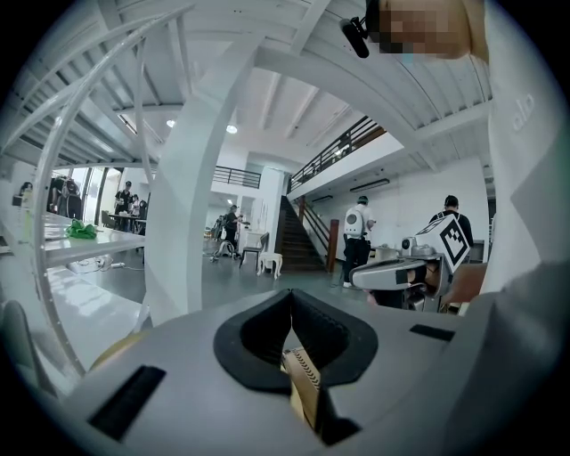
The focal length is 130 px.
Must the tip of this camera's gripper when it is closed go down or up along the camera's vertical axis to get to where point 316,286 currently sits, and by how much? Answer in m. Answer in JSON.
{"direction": "down", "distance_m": 1.034}

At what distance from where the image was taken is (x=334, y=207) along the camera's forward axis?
15.788ft

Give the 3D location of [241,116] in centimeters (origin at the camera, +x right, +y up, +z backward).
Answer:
(-213.4, 514.9, -517.7)

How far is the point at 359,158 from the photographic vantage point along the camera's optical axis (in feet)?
8.387

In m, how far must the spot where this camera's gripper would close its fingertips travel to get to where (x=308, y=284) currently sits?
2.405

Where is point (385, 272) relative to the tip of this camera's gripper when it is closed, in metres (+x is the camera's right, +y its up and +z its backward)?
(0.119, -0.009, -0.035)

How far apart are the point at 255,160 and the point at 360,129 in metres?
5.190

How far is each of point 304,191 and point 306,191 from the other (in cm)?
22.9

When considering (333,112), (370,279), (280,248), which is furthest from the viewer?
(333,112)

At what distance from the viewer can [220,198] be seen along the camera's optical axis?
6075 mm

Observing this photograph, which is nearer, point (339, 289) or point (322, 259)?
point (339, 289)

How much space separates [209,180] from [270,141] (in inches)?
276.58

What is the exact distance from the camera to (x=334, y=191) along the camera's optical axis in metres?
4.753

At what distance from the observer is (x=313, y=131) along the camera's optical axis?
583.8 centimetres

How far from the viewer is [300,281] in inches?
92.75

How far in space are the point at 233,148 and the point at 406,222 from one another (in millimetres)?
7256

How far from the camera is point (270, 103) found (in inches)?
174.69

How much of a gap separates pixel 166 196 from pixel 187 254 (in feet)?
0.882

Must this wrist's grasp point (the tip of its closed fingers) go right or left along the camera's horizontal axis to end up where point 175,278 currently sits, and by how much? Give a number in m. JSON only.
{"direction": "left", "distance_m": 0.500}

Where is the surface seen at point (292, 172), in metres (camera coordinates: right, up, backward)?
(0.316, 2.878, -7.100)

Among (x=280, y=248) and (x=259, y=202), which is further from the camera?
(x=259, y=202)

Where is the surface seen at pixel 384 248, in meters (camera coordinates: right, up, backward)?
(2.346, -0.568, -2.798)

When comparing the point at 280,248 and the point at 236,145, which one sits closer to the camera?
the point at 280,248

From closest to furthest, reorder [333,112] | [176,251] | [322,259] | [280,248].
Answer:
[176,251], [280,248], [322,259], [333,112]

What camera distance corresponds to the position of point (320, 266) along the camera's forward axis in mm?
3243

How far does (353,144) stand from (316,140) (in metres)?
3.954

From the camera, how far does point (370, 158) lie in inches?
90.08
